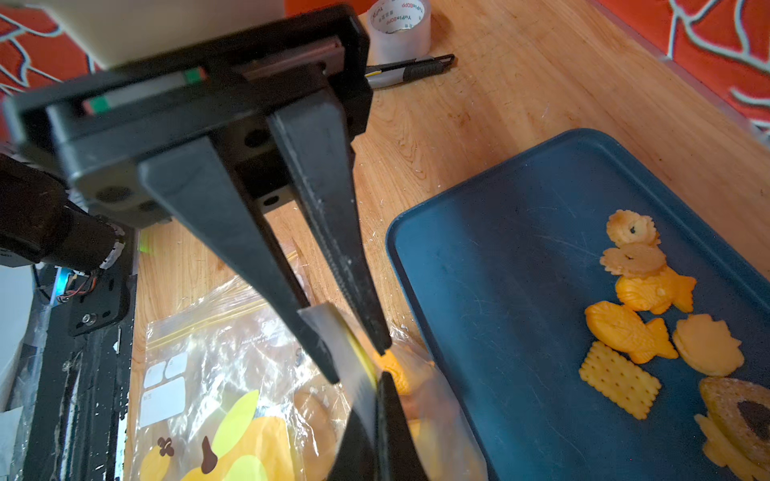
**To drag the orange fish cookie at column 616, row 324 toward the middle of the image, which side of it do you hold, left or right?
Options: right | left**
left

**Is more or less of the orange fish cookie found on the photo's left half than on its right half?
Options: less | more**
less

